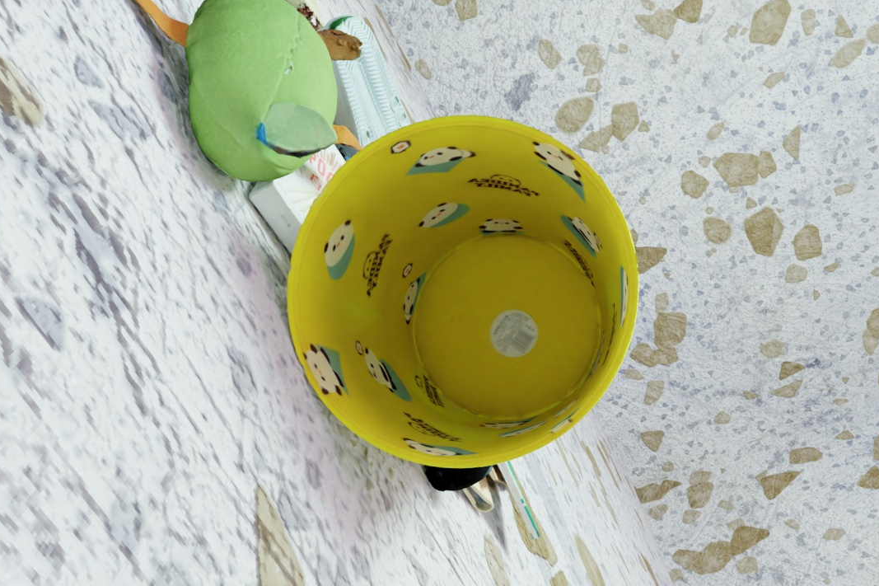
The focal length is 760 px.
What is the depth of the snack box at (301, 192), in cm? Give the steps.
Edge pixels: (335, 146), (279, 240)
True span parallel to the image plane ≈ 9.2 cm
Span in pixels = √((335 − 279)² + (240 − 146)²) = 109 px
Distance = focal length × true span ÷ span in pixels = 760 × 9.2 ÷ 109 = 64.1 cm
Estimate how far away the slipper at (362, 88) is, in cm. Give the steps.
Edge pixels: (330, 20), (378, 139)
True span parallel to the image plane ≈ 15.0 cm
Span in pixels = √((378 − 330)² + (139 − 20)²) = 128 px
Distance = focal length × true span ÷ span in pixels = 760 × 15.0 ÷ 128 = 89.1 cm
